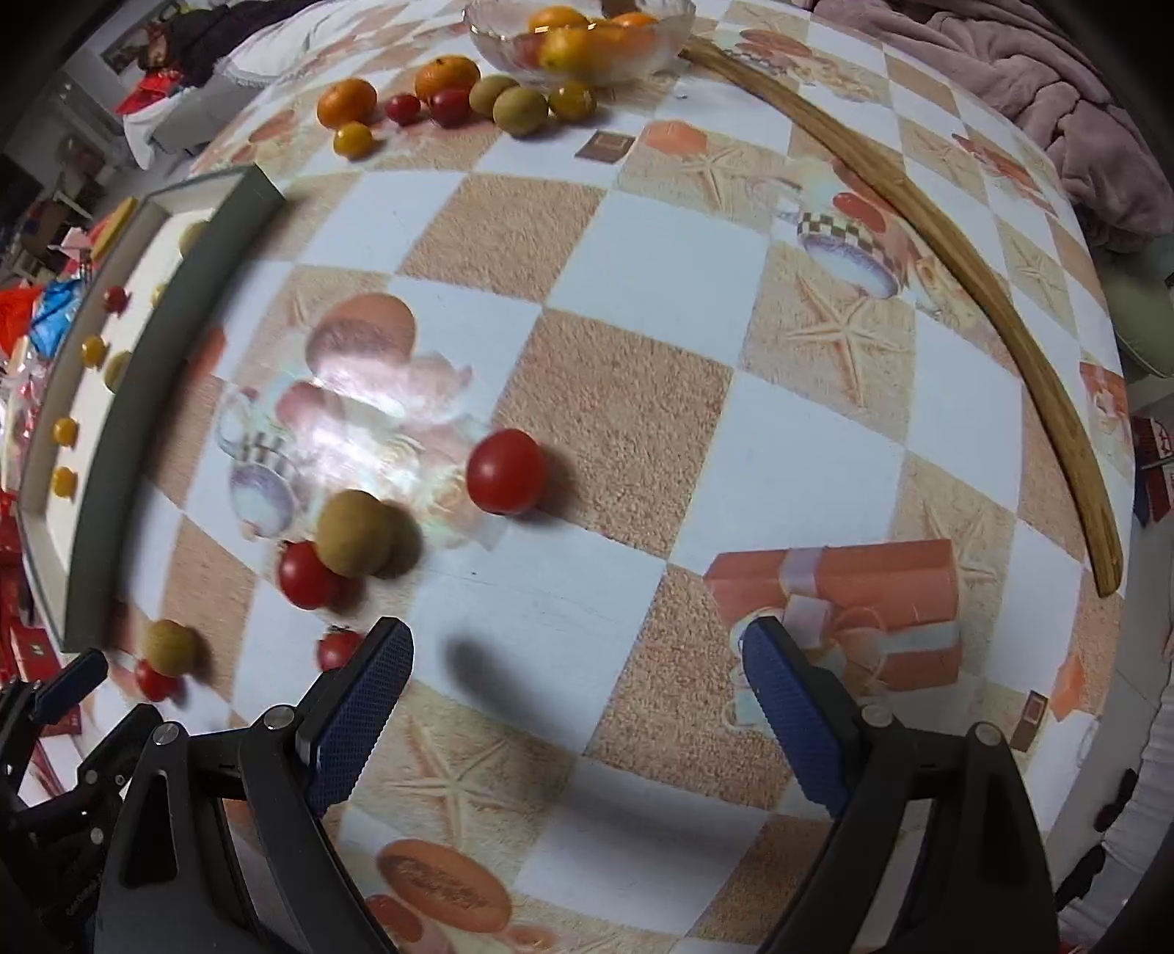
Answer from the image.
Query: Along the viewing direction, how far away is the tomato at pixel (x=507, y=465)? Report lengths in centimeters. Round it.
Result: 11 cm.
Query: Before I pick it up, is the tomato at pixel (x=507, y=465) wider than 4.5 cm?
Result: no
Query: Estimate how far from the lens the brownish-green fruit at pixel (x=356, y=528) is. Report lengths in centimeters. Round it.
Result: It's 12 cm away.
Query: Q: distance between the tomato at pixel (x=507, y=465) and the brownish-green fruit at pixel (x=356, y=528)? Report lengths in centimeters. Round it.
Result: Looks like 5 cm.
